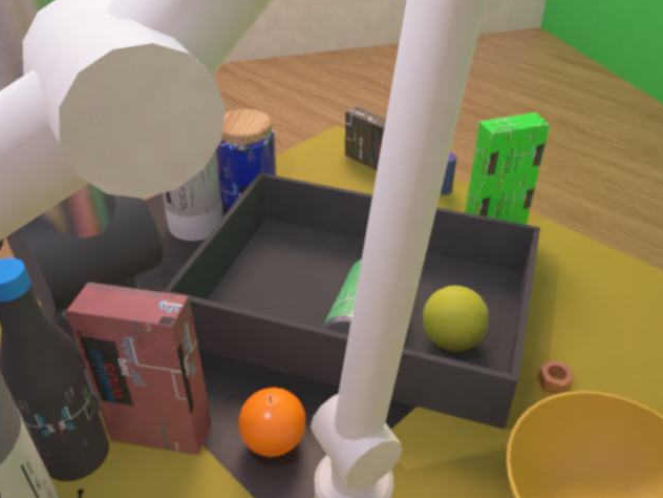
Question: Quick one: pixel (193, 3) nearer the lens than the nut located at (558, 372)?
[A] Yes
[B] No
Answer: A

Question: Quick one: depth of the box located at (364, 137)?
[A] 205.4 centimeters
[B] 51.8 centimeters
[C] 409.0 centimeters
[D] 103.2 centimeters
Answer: D

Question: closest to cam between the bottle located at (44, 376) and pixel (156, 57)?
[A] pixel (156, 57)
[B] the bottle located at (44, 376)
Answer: A

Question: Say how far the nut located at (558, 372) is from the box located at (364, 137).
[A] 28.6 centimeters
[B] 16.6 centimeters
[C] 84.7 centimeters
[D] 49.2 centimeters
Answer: D

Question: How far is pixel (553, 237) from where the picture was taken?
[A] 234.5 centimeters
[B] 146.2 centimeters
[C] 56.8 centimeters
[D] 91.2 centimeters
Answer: D

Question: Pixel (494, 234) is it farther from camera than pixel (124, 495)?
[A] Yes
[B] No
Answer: A

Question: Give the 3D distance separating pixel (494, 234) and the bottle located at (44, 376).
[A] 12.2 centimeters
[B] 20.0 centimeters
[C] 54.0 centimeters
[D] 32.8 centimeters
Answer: C

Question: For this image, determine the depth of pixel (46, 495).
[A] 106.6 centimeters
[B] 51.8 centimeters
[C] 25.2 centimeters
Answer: B

